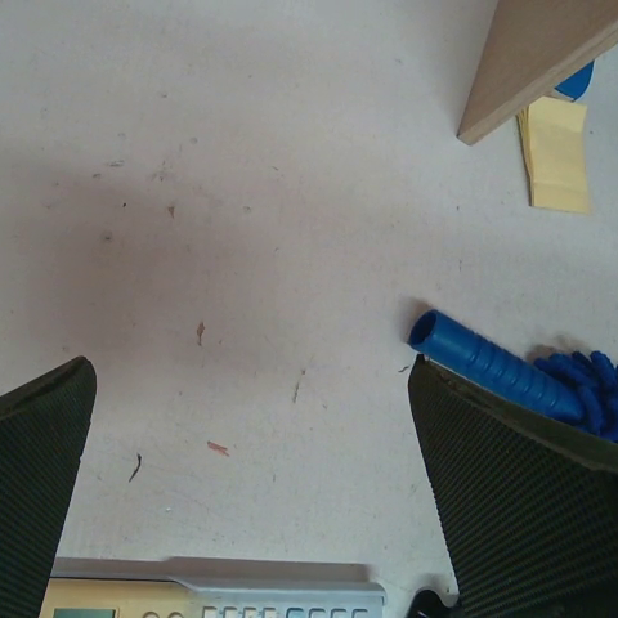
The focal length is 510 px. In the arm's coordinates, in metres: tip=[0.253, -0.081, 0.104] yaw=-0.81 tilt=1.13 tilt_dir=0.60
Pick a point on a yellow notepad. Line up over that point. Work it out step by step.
Yellow notepad: pixel (552, 125)
Going straight down, the gripper lands at: (189, 390)
Error right in the picture ~ 0.238 m
Error up in the picture ~ 0.179 m
Picture right, in the arm's axes = (cos(yaw), sin(yaw)) = (cos(-0.81), sin(-0.81)) = (0.689, -0.724)
Picture up, in the arm's axes = (-sin(yaw), cos(yaw)) = (0.724, 0.689)
Move = error right * picture right + error up * picture up = 0.238 * (0.689, -0.724) + 0.179 * (0.724, 0.689) = (0.294, -0.049) m
New position = tip + move = (0.253, -0.081) + (0.294, -0.049) = (0.547, -0.130) m
Distance to move = sqrt(0.294**2 + (-0.049)**2) = 0.298 m
Lined up already (within 0.02 m)? 0.298 >= 0.02, so no
